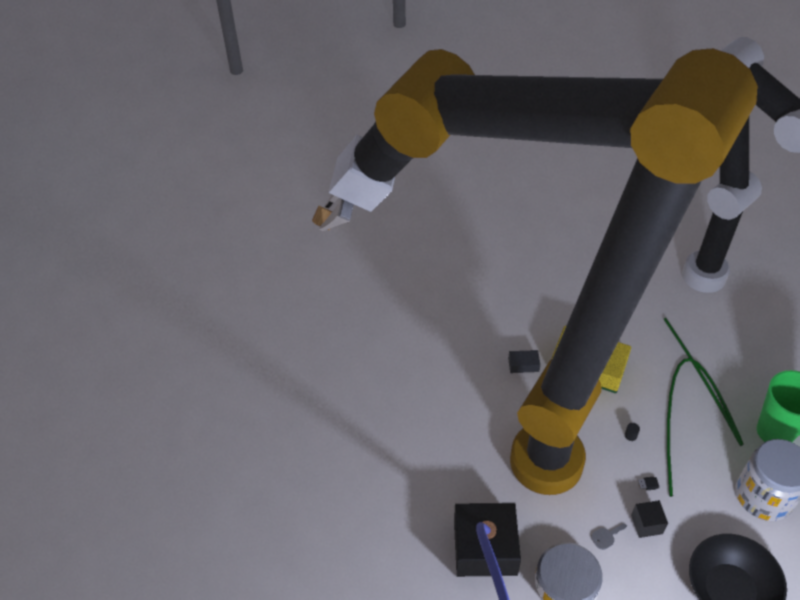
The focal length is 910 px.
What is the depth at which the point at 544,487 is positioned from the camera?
50.05 inches

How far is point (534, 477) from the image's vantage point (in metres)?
1.27

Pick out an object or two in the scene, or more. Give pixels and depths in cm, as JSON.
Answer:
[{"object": "can", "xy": [568, 573], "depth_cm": 118.2}, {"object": "plug", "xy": [648, 483], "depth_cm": 129.2}]

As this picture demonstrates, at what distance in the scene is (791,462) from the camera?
121.1cm

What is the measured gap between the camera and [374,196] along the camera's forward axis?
109.0cm

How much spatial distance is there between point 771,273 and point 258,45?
1154 millimetres

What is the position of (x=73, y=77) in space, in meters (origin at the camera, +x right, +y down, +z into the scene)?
(-0.689, -0.470, 1.920)

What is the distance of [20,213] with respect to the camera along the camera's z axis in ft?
5.47

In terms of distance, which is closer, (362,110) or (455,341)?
(455,341)

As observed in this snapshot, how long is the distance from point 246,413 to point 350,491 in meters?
0.21

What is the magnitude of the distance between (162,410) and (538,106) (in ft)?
2.66

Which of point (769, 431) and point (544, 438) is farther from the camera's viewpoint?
point (769, 431)

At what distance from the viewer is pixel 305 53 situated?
1960mm

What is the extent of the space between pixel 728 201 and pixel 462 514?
616mm

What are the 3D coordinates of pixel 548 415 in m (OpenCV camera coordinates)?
(0.188, 0.146, 1.152)

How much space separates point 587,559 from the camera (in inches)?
47.01

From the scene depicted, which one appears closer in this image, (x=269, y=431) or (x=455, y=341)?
(x=269, y=431)

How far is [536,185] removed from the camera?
1691mm
